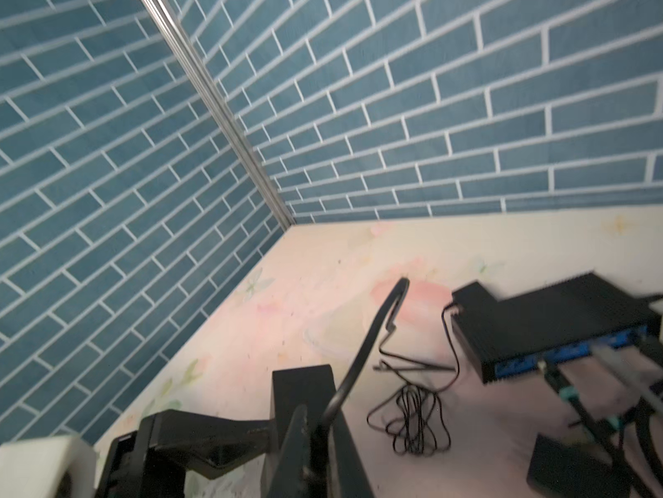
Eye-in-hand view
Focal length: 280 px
what's the gap in depth from the point at (1, 193) to the point at (174, 158)
(Unit: inches)
7.7
distance camera the point at (252, 369)
(Unit: inches)
17.5
Could you estimate how far the point at (43, 184) is from the camera? (Unit: inches)
18.7
Which sits closer to the camera, the point at (528, 371) or the point at (138, 198), in this frame?
point at (528, 371)
How far away does the point at (327, 266) sit from the point where this was shot? (Unit: inches)
22.6
